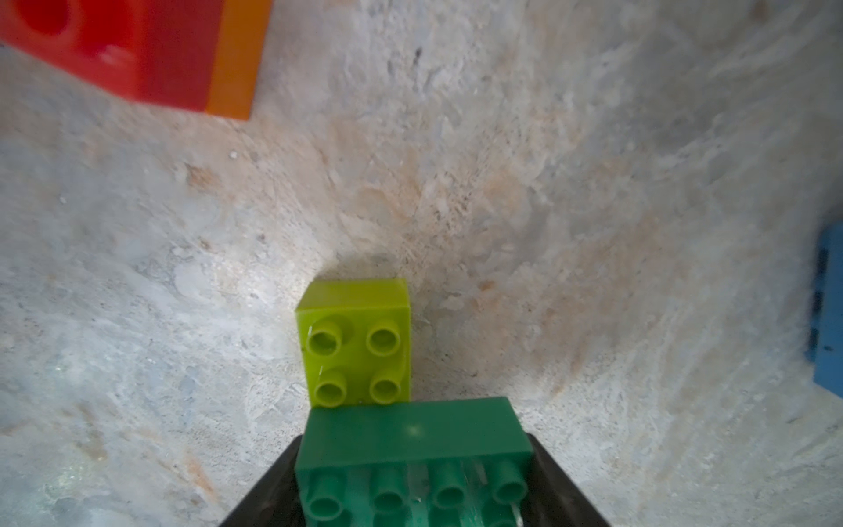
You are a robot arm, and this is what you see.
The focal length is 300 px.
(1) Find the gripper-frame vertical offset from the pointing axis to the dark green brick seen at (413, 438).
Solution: 1.7 cm up
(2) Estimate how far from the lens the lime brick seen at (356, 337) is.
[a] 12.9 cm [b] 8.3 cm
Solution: b
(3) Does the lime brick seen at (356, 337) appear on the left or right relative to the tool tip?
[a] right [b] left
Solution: b
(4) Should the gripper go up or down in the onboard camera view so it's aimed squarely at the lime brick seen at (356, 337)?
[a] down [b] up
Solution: b
